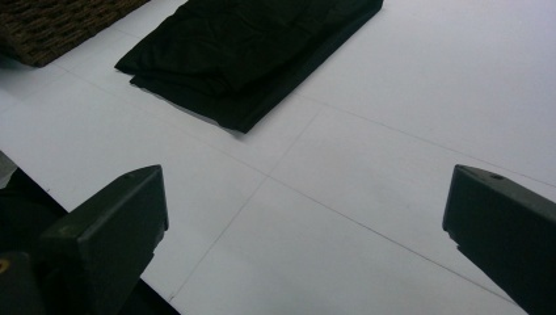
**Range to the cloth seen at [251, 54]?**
approximately 0.29 m

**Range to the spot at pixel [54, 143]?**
approximately 0.27 m

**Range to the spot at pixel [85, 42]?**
approximately 0.39 m

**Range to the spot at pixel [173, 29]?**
approximately 0.36 m

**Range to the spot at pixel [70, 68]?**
approximately 0.35 m

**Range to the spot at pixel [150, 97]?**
approximately 0.30 m

